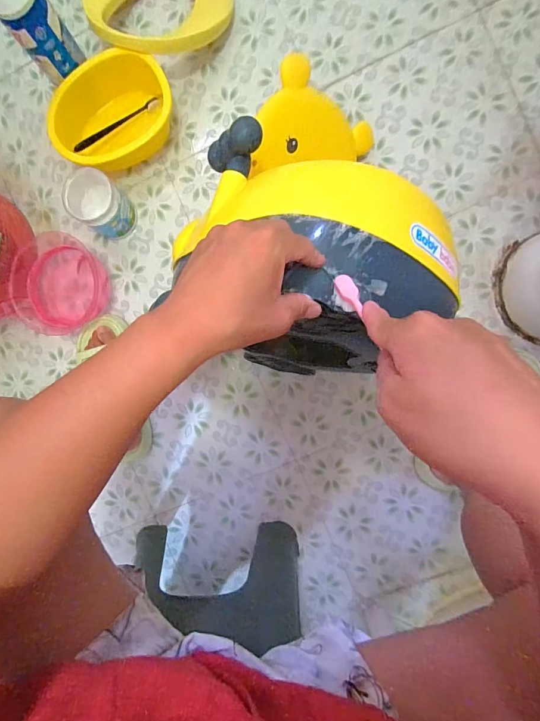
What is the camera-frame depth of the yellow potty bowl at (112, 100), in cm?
64.8
